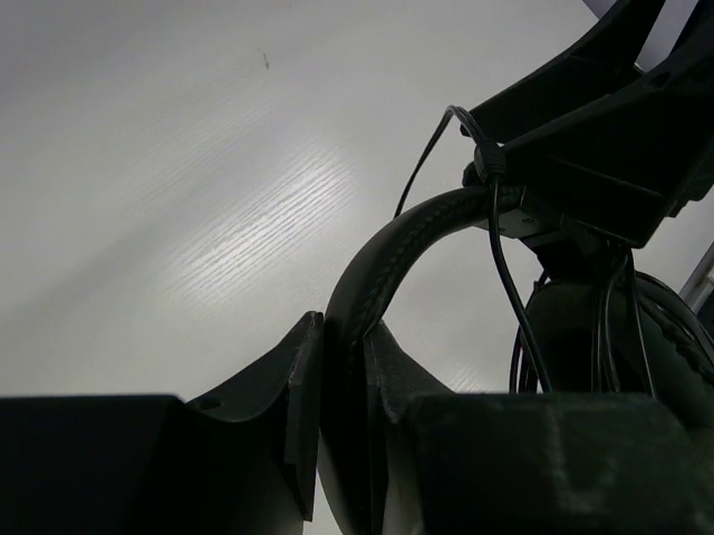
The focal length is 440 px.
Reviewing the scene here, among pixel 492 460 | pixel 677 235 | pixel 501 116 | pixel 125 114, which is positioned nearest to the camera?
pixel 492 460

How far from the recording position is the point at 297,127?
436mm

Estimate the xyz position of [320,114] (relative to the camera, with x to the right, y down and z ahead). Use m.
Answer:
(-0.041, -0.164, 0.448)

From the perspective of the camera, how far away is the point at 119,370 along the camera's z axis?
344 mm

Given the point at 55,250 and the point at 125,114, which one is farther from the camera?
the point at 125,114

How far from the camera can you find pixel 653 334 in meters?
0.19

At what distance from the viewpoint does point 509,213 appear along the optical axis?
0.19 meters

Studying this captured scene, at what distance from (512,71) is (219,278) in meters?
0.43

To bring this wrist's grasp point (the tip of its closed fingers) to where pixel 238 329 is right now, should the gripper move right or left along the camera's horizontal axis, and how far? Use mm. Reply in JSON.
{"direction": "left", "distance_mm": 100}

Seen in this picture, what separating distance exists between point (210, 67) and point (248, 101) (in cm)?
4.9

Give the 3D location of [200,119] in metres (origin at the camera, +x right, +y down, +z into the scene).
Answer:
(-0.151, -0.145, 0.410)

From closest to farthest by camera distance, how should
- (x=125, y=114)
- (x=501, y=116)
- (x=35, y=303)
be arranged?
(x=501, y=116) < (x=35, y=303) < (x=125, y=114)

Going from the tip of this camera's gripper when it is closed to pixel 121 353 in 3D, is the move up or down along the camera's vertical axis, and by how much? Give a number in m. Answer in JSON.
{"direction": "down", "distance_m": 0.048}

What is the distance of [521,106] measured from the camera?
0.792 feet

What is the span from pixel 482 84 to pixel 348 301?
481 mm

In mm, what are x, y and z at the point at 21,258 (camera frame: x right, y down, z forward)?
(-268, -13, 342)

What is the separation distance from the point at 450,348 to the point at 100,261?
12.68 inches

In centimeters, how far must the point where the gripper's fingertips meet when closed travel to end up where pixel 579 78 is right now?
18.6

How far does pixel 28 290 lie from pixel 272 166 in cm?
22.6

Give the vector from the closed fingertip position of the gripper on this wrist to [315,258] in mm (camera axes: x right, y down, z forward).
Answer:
(-37, -31, 262)

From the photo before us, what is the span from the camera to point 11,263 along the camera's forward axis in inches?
13.35

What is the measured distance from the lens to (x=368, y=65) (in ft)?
1.57

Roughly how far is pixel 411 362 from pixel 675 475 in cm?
7.1

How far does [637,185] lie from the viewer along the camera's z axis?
0.560 ft

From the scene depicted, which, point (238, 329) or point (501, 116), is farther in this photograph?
point (238, 329)

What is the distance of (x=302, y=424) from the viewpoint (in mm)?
79

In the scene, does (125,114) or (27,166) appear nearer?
(27,166)
